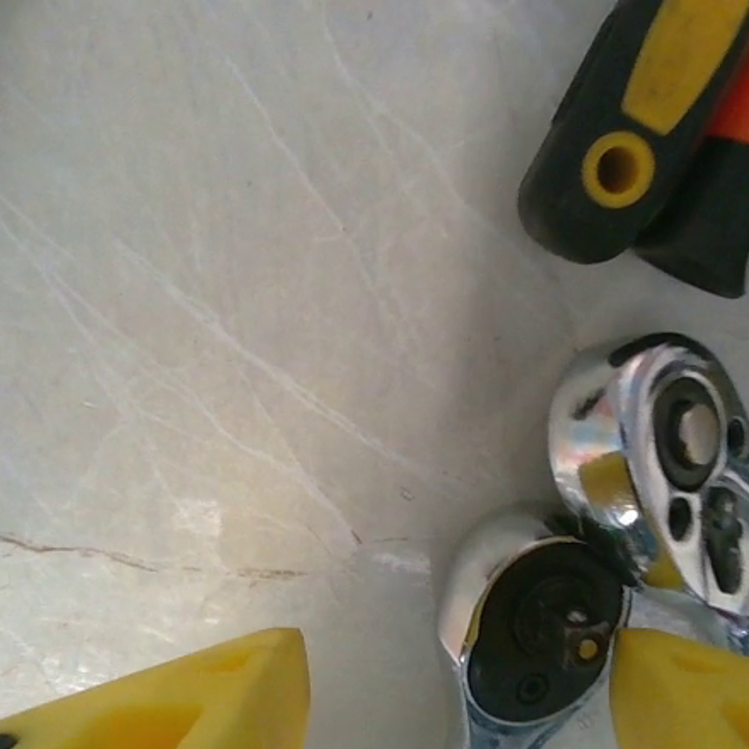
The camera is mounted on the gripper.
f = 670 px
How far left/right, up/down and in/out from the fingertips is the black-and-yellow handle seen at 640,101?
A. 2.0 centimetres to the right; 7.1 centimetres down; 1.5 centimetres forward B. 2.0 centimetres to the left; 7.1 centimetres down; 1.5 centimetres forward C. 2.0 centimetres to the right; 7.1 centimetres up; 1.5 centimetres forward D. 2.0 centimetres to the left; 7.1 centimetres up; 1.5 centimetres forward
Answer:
C. 2.0 centimetres to the right; 7.1 centimetres up; 1.5 centimetres forward
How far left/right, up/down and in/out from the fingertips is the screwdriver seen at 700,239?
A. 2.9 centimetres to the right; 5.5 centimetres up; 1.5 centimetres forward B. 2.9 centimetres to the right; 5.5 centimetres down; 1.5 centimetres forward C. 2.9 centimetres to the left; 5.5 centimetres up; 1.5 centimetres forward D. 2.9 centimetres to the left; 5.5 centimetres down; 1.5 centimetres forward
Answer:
A. 2.9 centimetres to the right; 5.5 centimetres up; 1.5 centimetres forward
